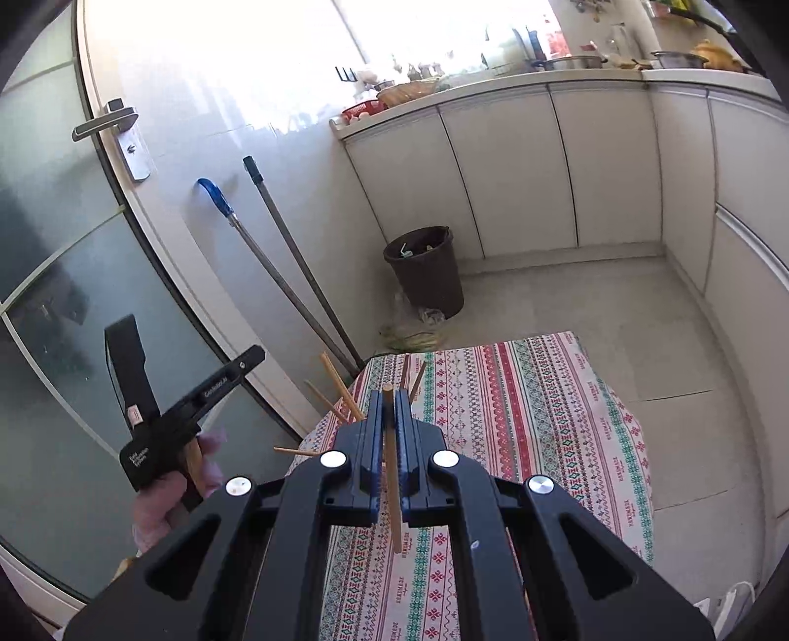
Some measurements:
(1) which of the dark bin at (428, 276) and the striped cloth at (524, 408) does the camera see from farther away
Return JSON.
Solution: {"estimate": "dark bin"}
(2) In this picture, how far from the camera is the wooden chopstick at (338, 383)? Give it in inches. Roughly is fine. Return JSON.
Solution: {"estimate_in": 17}
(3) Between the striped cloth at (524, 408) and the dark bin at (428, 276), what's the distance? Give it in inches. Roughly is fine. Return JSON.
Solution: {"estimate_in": 26}
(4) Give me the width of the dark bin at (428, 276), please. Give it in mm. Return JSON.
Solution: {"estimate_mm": 220}
